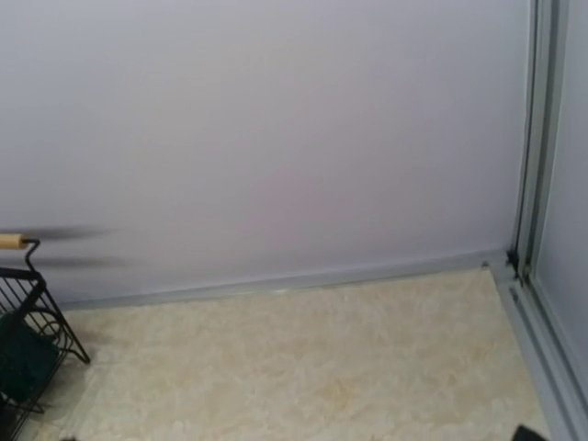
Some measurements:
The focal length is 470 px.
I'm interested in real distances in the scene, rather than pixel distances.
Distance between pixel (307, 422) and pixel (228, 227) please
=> 272 mm
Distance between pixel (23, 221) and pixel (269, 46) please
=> 429 mm
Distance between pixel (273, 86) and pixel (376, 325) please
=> 307 mm
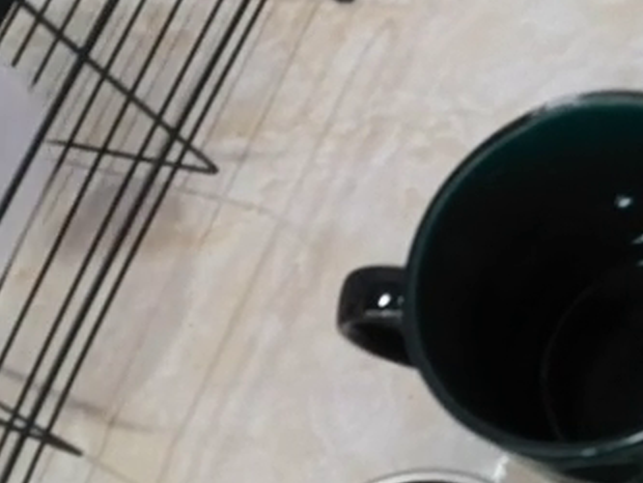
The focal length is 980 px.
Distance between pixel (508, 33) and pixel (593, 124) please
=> 142 mm
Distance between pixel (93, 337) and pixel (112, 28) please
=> 180 mm
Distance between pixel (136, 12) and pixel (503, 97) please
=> 220 mm
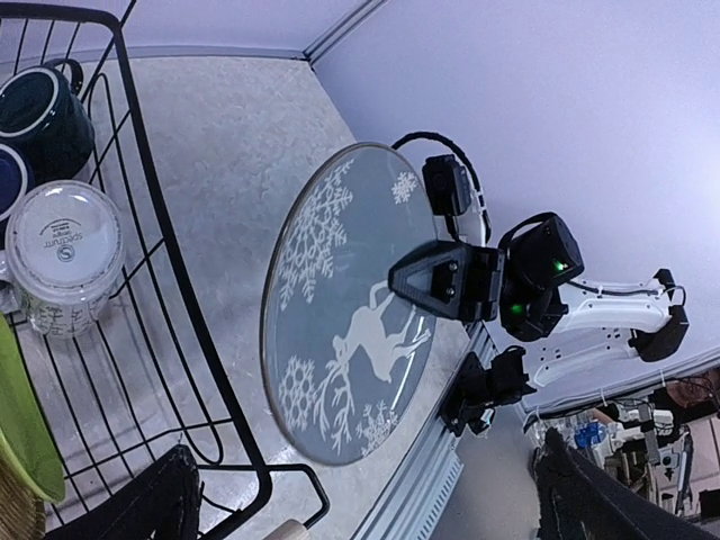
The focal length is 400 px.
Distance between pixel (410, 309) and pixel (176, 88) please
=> 451 mm
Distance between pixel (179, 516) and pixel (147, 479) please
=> 18 mm
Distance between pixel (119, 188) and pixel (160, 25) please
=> 280 mm
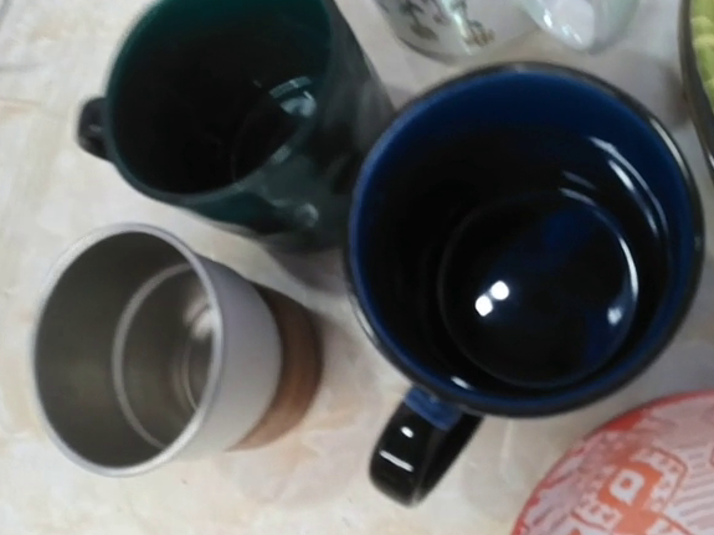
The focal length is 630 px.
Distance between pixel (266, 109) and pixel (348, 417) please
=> 134 mm
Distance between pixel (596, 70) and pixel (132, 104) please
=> 177 mm
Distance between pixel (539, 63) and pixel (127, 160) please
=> 131 mm
